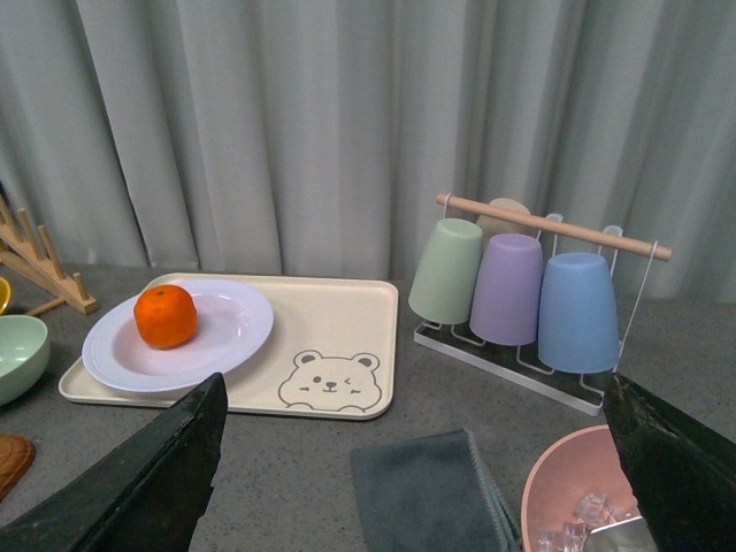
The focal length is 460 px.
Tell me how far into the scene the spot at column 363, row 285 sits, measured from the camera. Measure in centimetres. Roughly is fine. 72 cm
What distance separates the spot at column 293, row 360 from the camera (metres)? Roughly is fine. 0.57 m
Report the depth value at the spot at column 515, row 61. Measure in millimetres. 604 mm
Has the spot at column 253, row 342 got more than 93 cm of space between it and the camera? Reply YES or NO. NO
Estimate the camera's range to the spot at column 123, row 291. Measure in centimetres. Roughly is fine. 71 cm
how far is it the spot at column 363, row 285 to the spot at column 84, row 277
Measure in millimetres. 460 mm
